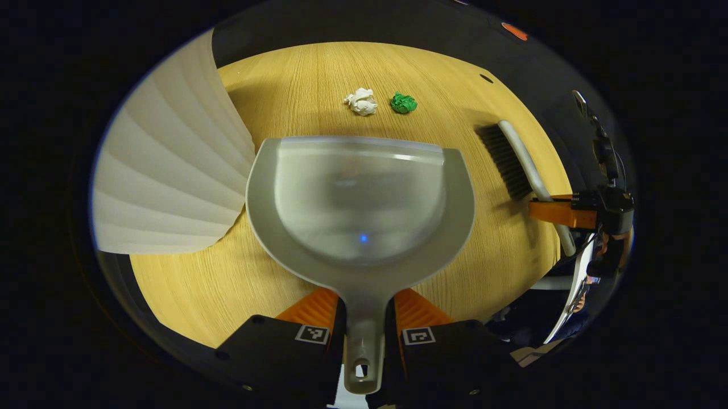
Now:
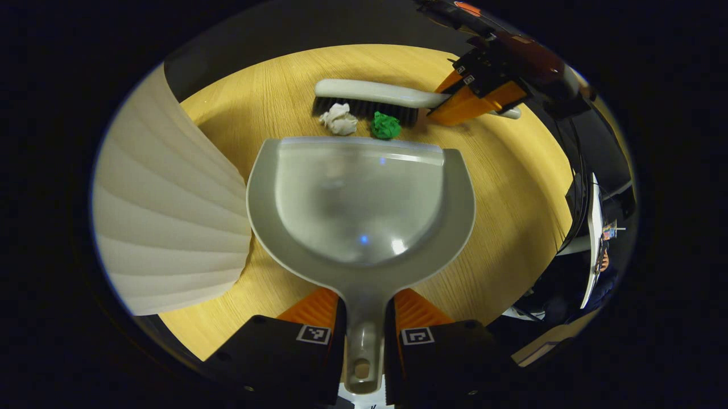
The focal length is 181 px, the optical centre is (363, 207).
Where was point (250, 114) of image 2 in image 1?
[276, 91]
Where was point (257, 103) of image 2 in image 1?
[285, 82]
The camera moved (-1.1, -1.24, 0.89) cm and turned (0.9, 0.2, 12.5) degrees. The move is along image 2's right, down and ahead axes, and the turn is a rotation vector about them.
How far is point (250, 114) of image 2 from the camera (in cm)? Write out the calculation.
Same point in image 1: (276, 91)
Lens distortion: too large to triangulate
Depth by eye: about 20.2 cm
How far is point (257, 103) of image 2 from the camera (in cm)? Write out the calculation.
Same point in image 1: (285, 82)
Lens distortion: too large to triangulate
Depth by eye: about 21.0 cm
